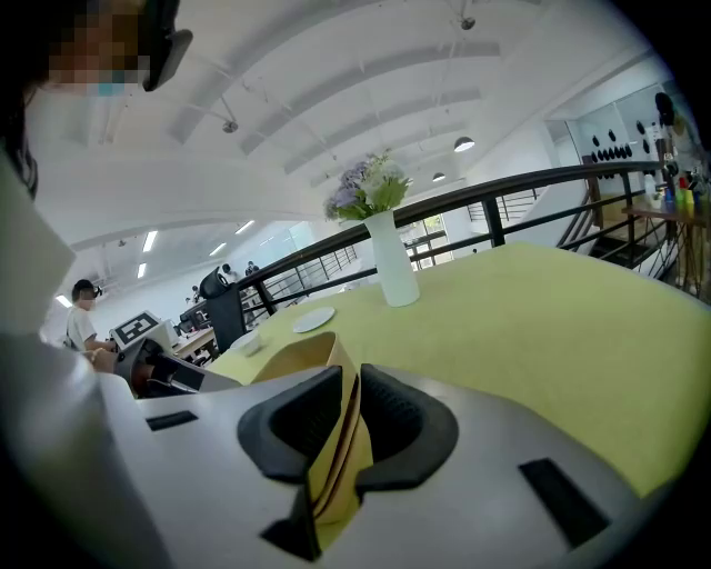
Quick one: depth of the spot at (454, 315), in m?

approx. 0.29 metres

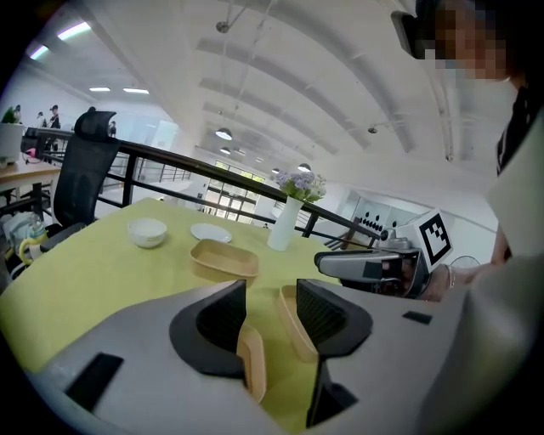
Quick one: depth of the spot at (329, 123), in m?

approx. 3.12 metres

